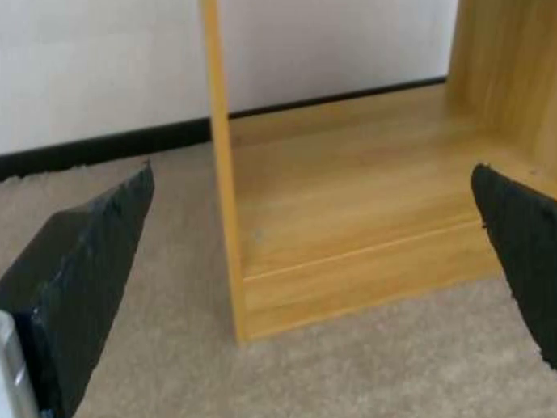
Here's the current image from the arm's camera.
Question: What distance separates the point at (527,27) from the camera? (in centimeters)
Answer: 65.6cm

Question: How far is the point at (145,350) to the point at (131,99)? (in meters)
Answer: 0.484m

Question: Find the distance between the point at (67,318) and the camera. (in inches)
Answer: 3.2in

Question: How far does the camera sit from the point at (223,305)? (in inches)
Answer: 24.9in

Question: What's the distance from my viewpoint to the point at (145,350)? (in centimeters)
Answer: 58.5cm

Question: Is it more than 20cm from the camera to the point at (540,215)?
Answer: No

